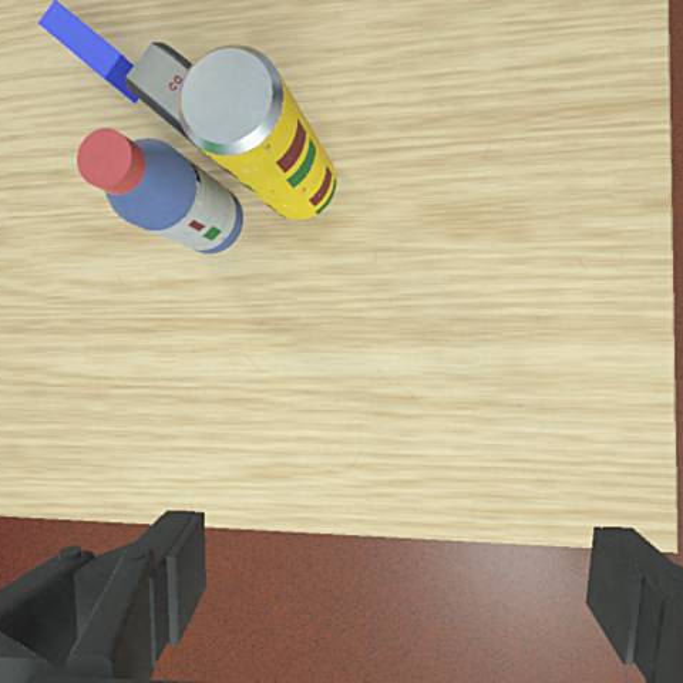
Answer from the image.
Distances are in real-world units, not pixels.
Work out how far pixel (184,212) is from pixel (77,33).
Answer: 174 mm
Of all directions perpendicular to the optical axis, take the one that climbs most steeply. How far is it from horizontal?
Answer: 11 degrees
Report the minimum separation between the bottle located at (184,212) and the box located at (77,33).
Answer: 83 mm
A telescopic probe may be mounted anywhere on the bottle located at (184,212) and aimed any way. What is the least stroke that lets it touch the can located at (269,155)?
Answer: 19 mm
